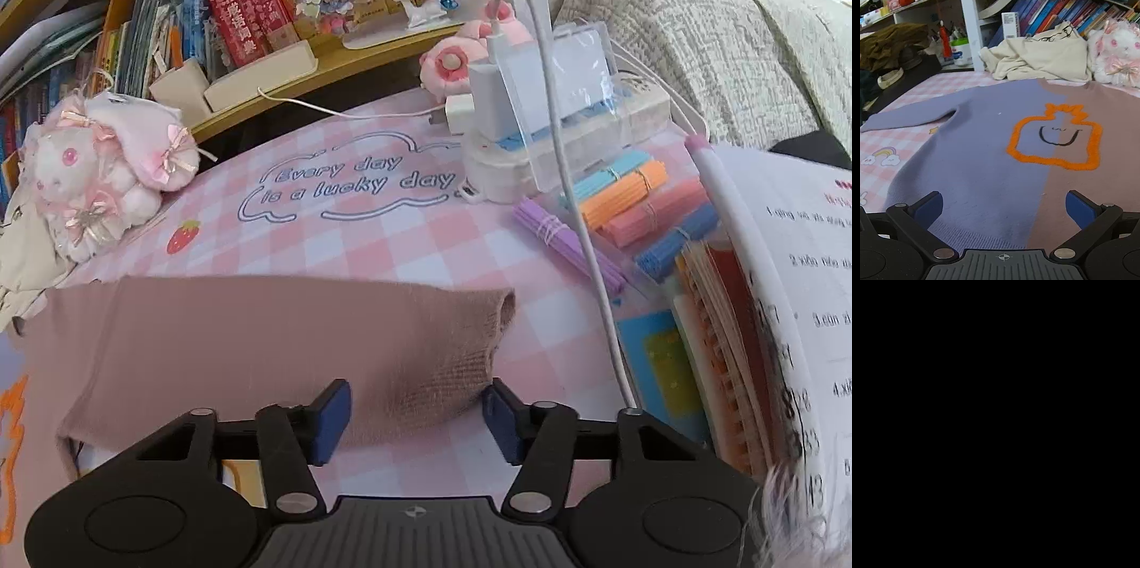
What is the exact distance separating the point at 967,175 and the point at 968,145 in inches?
2.51

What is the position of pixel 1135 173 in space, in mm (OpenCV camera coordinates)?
(175, 43, 224)

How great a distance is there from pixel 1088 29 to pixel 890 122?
611 mm

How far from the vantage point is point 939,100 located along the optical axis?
0.49 metres

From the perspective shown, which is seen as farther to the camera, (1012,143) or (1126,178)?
(1012,143)

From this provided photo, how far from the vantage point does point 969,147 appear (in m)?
0.32

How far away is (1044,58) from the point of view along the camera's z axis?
20.81 inches

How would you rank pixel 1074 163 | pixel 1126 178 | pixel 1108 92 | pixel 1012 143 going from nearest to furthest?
pixel 1126 178, pixel 1074 163, pixel 1012 143, pixel 1108 92

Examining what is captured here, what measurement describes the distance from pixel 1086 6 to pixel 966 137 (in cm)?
52.4

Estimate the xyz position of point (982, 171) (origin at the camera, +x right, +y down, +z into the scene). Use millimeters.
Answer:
(-23, 41, 274)

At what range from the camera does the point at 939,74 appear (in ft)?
2.37

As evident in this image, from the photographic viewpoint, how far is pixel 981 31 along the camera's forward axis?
2.046 feet

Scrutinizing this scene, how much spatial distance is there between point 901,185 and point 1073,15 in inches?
24.64

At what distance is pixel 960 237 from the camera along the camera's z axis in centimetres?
19.8

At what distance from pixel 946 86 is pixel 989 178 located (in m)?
0.42

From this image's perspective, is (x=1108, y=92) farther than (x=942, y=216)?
Yes

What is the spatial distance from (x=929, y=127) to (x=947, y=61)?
0.51 meters

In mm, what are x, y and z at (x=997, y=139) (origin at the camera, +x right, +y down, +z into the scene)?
(-4, -1, 326)

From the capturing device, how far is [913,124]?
1.376 feet

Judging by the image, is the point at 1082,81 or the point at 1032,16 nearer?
the point at 1082,81

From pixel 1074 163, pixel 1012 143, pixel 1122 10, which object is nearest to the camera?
pixel 1074 163

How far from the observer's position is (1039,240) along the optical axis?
0.18 m

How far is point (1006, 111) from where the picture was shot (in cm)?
39.3
